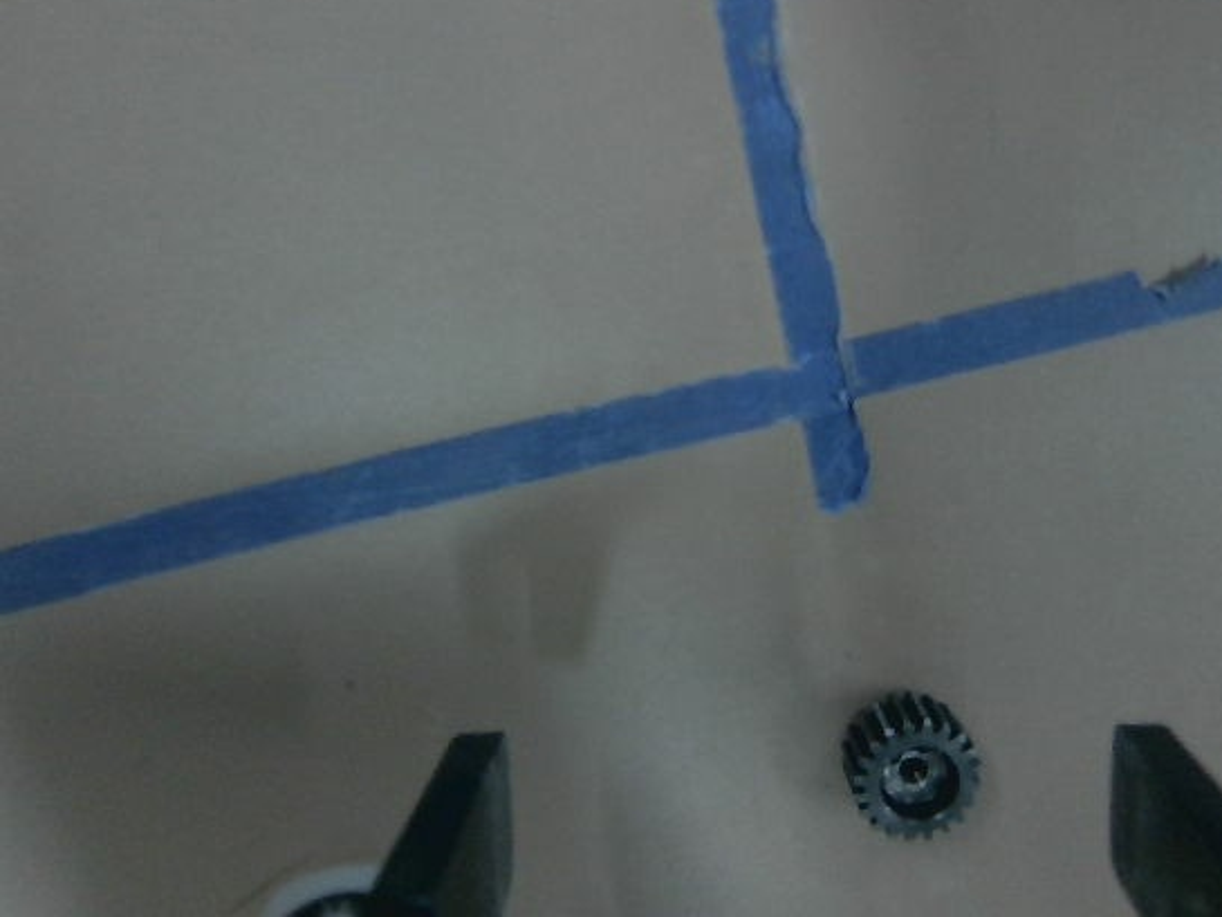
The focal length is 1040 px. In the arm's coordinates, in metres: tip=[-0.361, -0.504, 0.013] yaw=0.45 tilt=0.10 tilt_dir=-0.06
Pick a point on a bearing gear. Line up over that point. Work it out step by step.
Bearing gear: pixel (915, 763)
Going straight down, the gripper lands at: (786, 701)
Offset right in the picture ≈ 0.021 m
Offset up in the picture ≈ -0.010 m
Picture right, in the arm's axes = (cos(yaw), sin(yaw)) = (cos(0.45), sin(0.45)) = (0.900, 0.435)
Picture up, in the arm's axes = (-sin(yaw), cos(yaw)) = (-0.435, 0.900)
Move = offset right * picture right + offset up * picture up = 0.021 * (0.900, 0.435) + (-0.010) * (-0.435, 0.900) = (0.023, 0.000) m
Target = tip + move = (-0.361, -0.504) + (0.023, 0.000) = (-0.338, -0.504) m
Length of the move = sqrt(0.023^2 + 0.000^2) = 0.023 m
Lined up before the move (within 0.02 m)? 0.023 >= 0.02, so no
